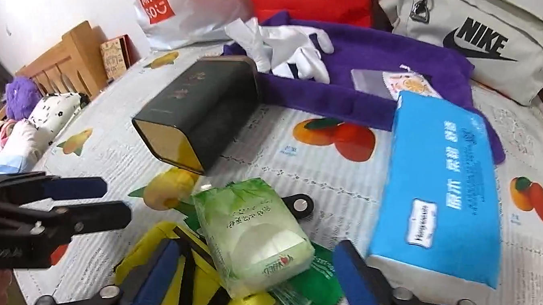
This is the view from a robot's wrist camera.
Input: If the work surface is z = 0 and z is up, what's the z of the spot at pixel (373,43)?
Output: around 1.9 centimetres
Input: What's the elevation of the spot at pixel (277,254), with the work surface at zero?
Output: around 4.4 centimetres
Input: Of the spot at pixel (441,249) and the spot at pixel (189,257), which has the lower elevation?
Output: the spot at pixel (189,257)
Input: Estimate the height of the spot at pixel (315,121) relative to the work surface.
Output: around 0.0 centimetres
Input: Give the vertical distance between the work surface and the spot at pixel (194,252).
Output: around 2.1 centimetres
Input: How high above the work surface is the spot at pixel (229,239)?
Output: around 4.9 centimetres
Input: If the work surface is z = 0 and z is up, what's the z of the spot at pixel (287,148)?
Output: around 0.0 centimetres
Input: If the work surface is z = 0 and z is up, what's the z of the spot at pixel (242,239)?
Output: around 5.0 centimetres
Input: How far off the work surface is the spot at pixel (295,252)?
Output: around 4.1 centimetres
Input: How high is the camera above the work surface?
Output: around 17.1 centimetres
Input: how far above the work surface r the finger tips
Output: around 4.8 centimetres
